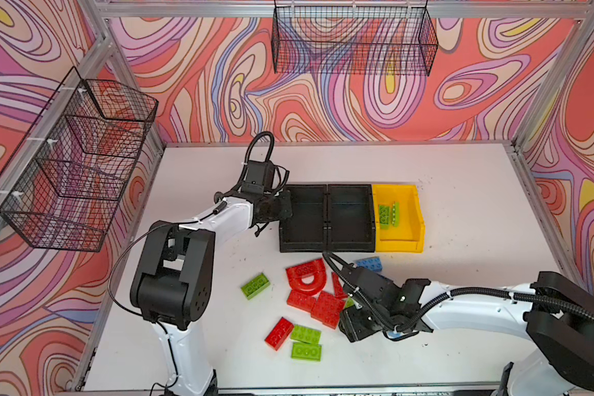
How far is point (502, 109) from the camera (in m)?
1.196
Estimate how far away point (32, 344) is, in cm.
72.1
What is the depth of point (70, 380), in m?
0.822
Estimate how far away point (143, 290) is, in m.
0.514
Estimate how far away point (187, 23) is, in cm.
97.1
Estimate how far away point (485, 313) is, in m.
0.515
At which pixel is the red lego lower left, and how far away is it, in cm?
(283, 327), 84.0 cm
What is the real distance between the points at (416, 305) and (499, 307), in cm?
13.7
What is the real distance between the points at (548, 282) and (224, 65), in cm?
94.1
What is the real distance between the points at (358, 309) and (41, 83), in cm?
78.7
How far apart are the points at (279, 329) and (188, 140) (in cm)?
73.2
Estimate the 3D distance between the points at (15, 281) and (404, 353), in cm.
77.8
